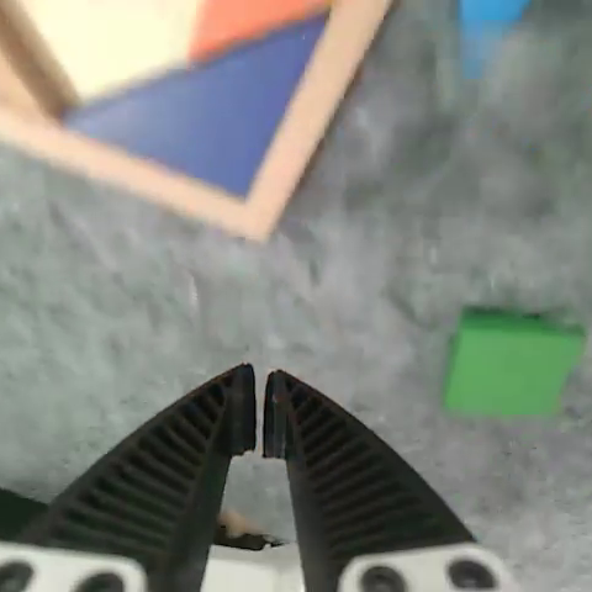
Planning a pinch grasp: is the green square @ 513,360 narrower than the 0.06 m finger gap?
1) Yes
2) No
1)
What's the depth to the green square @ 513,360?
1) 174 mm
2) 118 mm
1)
